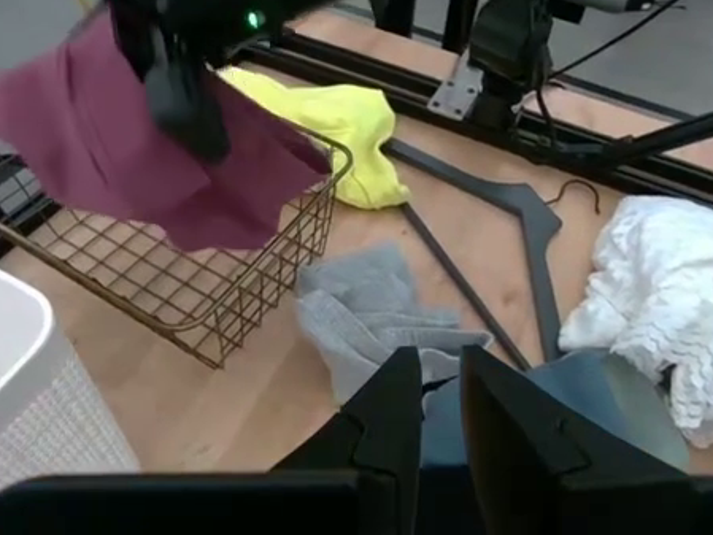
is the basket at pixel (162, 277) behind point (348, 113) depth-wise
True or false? false
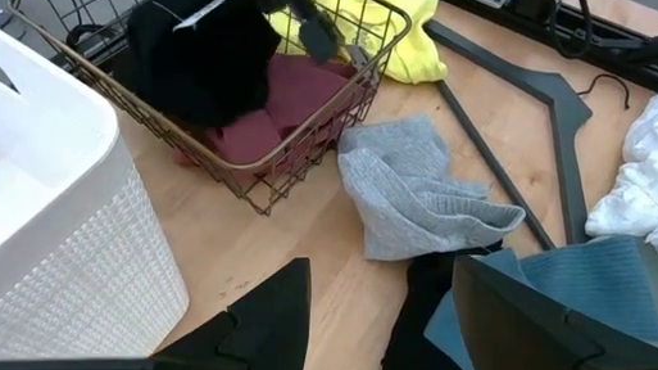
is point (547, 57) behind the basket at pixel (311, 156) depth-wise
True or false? true
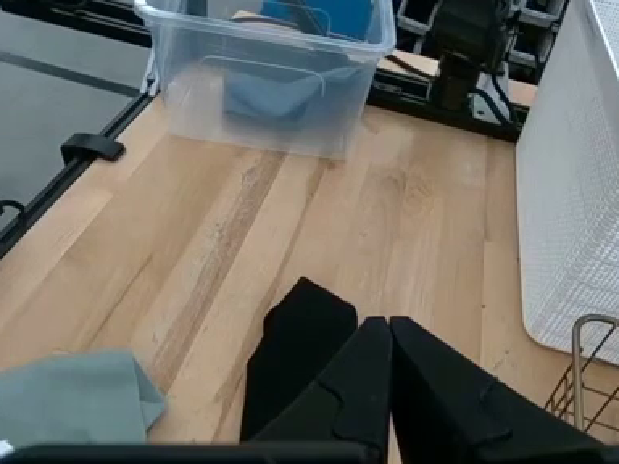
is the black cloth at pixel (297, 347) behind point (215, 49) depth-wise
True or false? false
